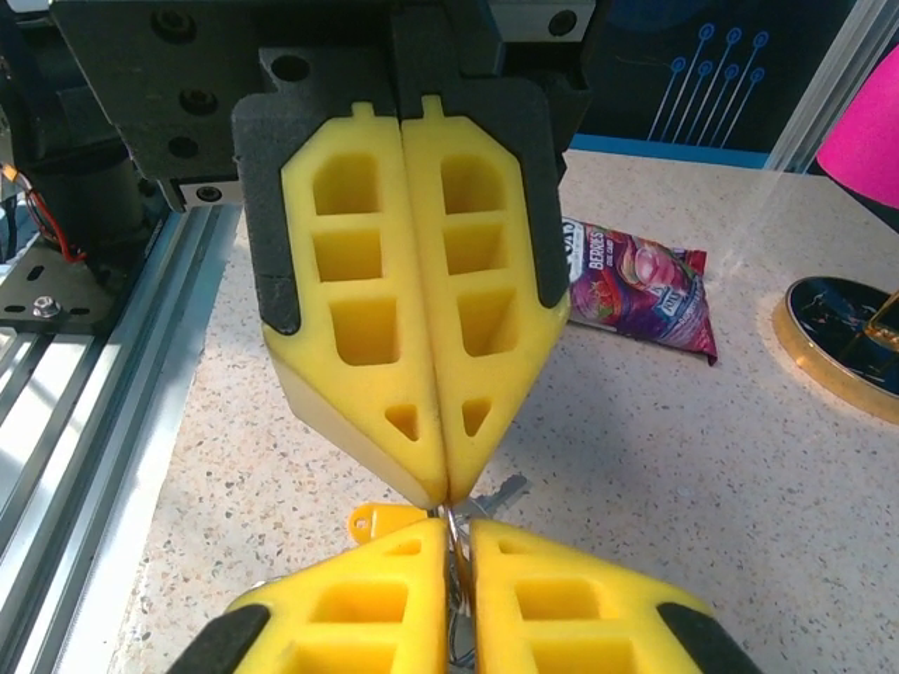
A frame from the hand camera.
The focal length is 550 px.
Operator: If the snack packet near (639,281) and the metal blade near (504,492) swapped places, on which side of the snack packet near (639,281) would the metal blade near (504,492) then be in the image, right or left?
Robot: right
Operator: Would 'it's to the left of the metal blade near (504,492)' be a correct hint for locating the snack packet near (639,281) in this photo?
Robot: no
